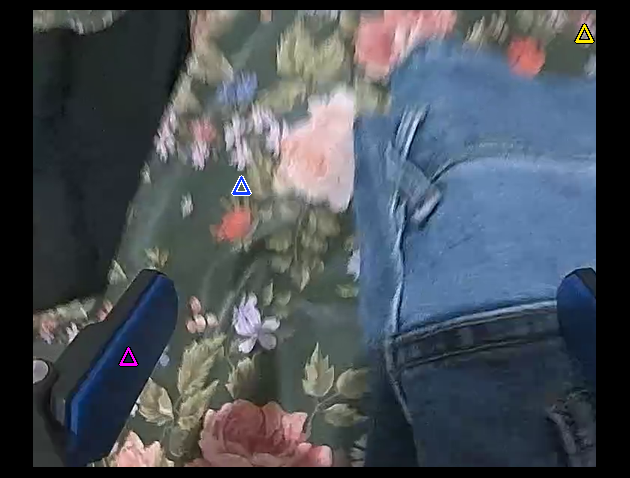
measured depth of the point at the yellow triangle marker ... 246mm
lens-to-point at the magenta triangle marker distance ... 90mm
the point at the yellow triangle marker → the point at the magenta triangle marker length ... 312mm
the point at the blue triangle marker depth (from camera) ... 219mm
